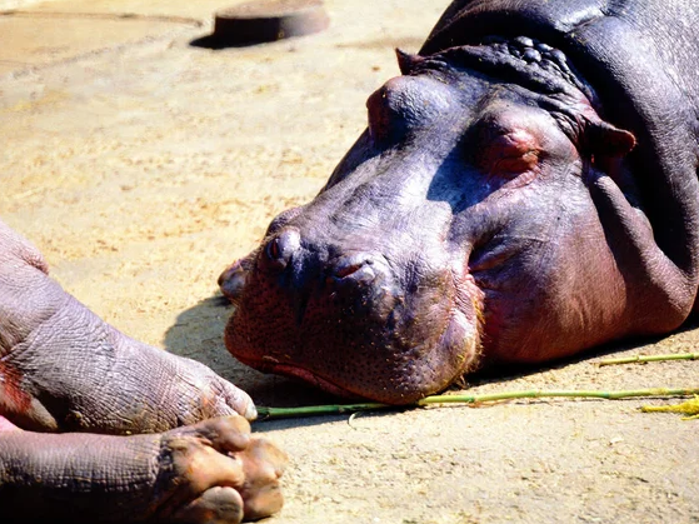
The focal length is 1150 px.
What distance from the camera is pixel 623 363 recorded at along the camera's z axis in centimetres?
379

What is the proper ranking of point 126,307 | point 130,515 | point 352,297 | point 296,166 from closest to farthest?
point 130,515, point 352,297, point 126,307, point 296,166

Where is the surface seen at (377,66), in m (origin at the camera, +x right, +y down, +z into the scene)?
(0.20, -1.38, 8.19)

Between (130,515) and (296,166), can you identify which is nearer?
(130,515)

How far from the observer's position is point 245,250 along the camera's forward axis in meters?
5.21

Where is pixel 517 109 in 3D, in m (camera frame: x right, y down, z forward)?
(0.54, -0.49, 3.73)

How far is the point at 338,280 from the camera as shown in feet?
11.0

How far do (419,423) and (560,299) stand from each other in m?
0.69

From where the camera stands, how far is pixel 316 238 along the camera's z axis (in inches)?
137

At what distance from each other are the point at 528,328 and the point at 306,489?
1.12m

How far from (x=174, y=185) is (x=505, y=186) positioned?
290cm

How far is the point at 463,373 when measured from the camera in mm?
3586

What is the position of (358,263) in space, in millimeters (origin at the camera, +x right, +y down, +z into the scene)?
(25, 4, 3361)

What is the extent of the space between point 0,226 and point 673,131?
2220 mm

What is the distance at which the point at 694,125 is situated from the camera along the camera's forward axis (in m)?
3.98

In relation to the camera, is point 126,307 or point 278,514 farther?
point 126,307

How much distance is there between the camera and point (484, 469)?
292 cm

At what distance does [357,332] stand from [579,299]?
0.81 meters

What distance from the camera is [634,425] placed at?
3.20 meters

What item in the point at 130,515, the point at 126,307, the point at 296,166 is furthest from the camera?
the point at 296,166

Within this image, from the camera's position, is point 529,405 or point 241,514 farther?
point 529,405

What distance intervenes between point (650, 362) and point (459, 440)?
3.20 ft

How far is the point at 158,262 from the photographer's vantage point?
518 cm
